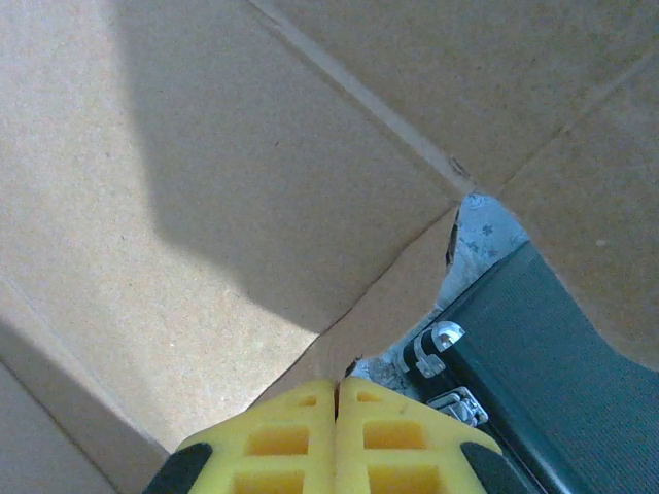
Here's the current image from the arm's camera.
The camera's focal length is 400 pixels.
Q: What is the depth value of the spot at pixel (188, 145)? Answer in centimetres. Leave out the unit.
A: 15
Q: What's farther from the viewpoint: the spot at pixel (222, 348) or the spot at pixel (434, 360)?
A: spot at pixel (434, 360)
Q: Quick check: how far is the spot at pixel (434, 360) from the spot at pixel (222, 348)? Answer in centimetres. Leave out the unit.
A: 16
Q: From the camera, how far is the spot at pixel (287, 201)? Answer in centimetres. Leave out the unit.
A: 16
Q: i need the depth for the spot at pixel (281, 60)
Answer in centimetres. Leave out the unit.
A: 15
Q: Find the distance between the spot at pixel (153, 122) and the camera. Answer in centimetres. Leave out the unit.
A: 15
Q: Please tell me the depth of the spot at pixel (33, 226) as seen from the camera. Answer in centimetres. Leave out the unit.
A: 16
